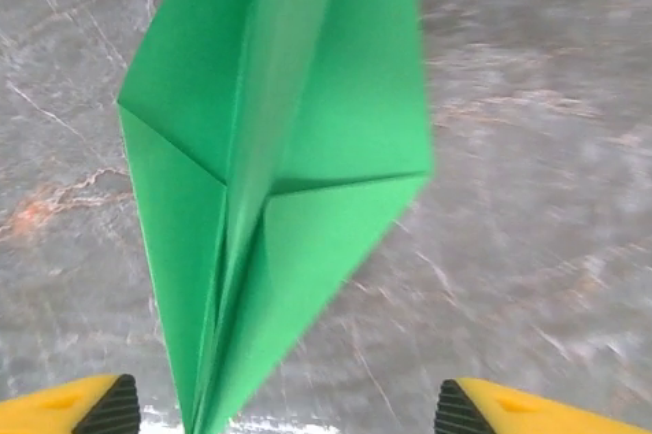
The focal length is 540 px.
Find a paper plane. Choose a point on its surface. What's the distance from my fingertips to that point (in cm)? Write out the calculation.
Where the fingertips would meet: pixel (288, 399), depth ≈ 9.3 cm
Paper plane: pixel (274, 148), depth ≈ 17.4 cm
Ahead = object depth - fingertip depth = 17.4 - 9.3 = 8.1 cm
Right of the fingertips ≈ -0.4 cm
Down from the fingertips ≈ -5.1 cm
Straight-line distance = sqrt(ahead^2 + right^2 + down^2) = sqrt(8.1^2 + (-0.4)^2 + (-5.1)^2) = 9.6 cm
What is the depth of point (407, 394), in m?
0.194
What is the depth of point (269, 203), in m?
0.174
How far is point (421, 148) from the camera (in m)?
0.181
